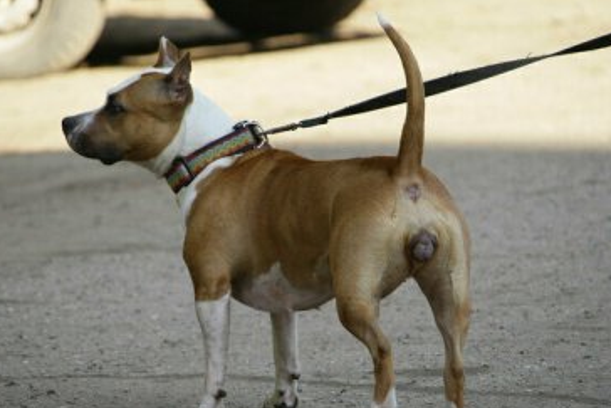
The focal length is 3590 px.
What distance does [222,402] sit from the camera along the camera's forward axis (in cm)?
1044

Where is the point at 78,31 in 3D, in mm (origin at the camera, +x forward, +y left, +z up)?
(21529, 1365, 1037)

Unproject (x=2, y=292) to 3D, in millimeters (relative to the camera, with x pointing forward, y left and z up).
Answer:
(14215, 1201, -353)

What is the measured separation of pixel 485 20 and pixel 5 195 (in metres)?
7.39

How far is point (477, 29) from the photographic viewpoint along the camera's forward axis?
23800 mm

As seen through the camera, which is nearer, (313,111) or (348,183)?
(348,183)

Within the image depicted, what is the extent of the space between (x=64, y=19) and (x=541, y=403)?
1120 centimetres

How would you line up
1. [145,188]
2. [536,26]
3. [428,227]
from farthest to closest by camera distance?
[536,26], [145,188], [428,227]

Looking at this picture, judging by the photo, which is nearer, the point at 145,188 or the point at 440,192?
the point at 440,192

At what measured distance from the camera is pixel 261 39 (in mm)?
24869

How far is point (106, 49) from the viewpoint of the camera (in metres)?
24.6

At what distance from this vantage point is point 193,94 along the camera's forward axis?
35.5ft

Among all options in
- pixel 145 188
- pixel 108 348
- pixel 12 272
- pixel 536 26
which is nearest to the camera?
pixel 108 348

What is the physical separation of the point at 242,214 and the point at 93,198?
7017 mm

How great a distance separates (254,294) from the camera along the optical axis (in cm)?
1051

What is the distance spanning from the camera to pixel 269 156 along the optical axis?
10.6 m

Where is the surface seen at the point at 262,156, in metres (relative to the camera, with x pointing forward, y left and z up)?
(10.66, 0.13, 0.14)

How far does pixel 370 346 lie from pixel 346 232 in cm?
31

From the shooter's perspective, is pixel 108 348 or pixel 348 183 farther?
pixel 108 348

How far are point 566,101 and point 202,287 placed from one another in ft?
32.1

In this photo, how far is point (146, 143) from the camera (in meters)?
10.7

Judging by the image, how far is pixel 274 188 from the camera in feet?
33.8

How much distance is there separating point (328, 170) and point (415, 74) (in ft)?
1.90
